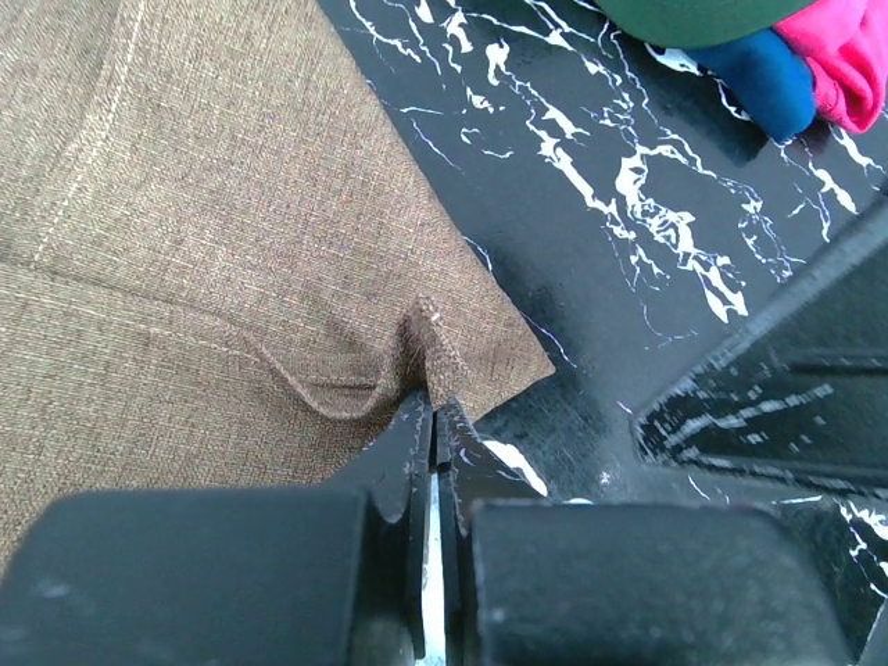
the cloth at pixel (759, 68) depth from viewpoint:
10.0 inches.
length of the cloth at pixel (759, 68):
2.2 inches.
